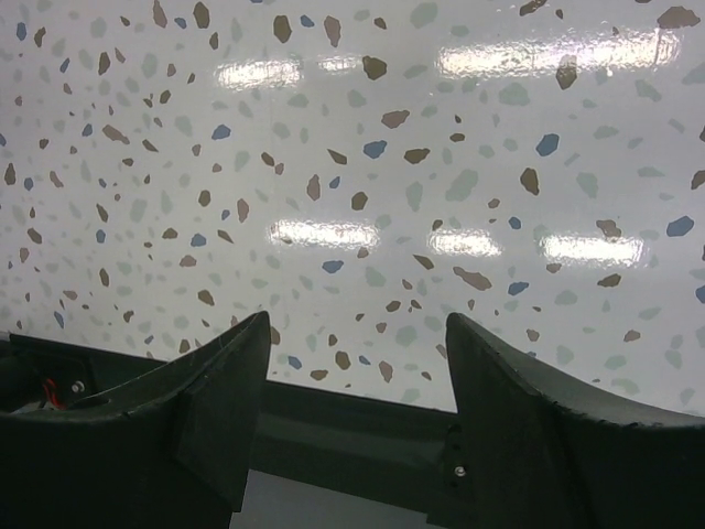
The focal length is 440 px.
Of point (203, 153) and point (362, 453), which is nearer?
point (203, 153)

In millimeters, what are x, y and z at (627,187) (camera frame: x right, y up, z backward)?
(175, 55, -282)

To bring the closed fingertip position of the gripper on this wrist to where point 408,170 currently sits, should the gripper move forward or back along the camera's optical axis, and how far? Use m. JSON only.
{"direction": "forward", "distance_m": 0.173}

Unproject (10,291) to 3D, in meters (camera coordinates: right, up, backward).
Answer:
(-0.419, -0.024, -0.511)

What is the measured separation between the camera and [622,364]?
31.6 cm

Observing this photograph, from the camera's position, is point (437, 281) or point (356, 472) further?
point (356, 472)

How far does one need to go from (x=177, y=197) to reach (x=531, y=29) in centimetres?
31.4

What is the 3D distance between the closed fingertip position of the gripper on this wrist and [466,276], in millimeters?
201

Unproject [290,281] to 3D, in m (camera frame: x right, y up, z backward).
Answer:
(-0.063, -0.009, -0.384)

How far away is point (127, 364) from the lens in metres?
0.481

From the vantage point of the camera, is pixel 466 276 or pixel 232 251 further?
pixel 232 251

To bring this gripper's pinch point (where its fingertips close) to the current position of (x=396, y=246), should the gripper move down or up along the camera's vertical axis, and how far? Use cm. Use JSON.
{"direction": "up", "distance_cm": 3.8}

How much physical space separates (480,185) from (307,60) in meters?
0.158

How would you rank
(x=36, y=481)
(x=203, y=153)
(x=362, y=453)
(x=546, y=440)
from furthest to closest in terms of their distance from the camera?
(x=362, y=453) > (x=203, y=153) > (x=546, y=440) > (x=36, y=481)

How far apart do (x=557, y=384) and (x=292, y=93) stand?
0.308 metres

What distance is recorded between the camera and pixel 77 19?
1.218ft

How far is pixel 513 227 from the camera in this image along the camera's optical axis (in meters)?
0.311

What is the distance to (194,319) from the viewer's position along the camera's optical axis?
0.432 metres

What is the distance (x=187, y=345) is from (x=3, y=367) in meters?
0.239

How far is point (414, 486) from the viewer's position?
0.402m

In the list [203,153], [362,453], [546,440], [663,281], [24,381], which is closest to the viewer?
[546,440]

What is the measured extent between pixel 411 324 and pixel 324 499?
0.736 ft

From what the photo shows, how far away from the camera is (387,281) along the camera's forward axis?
0.355 m

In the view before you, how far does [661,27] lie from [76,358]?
0.612m

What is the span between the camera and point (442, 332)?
1.158ft

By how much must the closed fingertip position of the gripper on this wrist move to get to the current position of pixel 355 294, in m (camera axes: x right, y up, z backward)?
(-0.004, -0.002, -0.218)

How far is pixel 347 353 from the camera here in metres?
0.387
